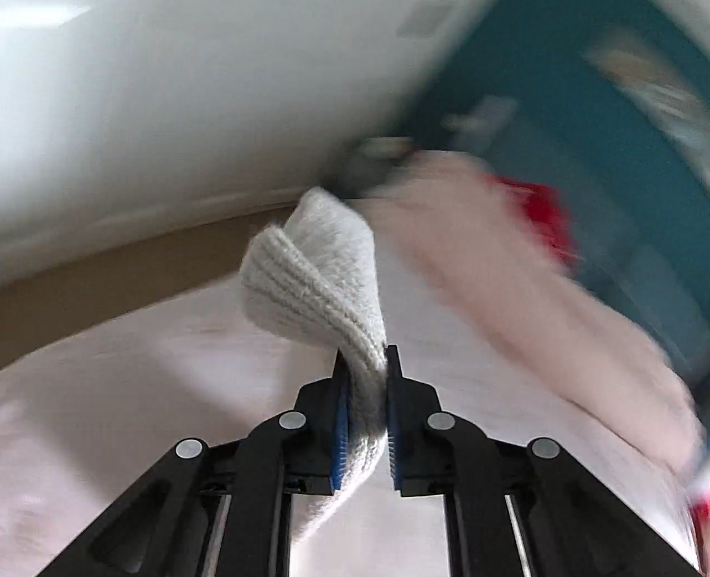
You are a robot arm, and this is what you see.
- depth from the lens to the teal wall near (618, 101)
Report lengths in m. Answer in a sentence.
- The depth at the teal wall near (618, 101) is 1.178 m.
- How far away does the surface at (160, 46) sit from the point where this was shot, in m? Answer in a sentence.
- The range from the camera to the surface at (160, 46) is 0.569 m.
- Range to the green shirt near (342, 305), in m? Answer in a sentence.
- I don't see a green shirt.
